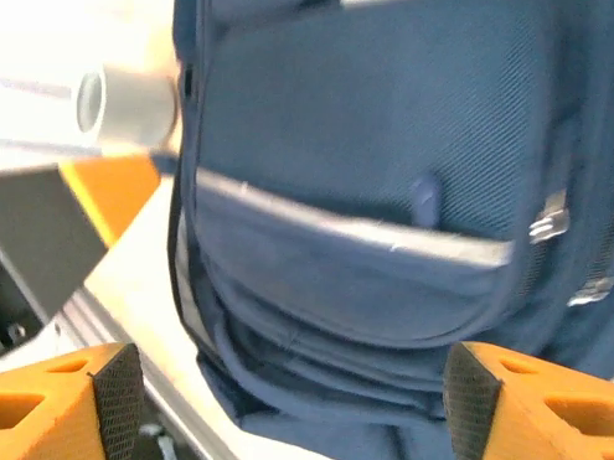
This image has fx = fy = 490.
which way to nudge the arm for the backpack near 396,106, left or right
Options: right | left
right
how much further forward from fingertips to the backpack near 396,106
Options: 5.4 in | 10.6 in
5.4 in
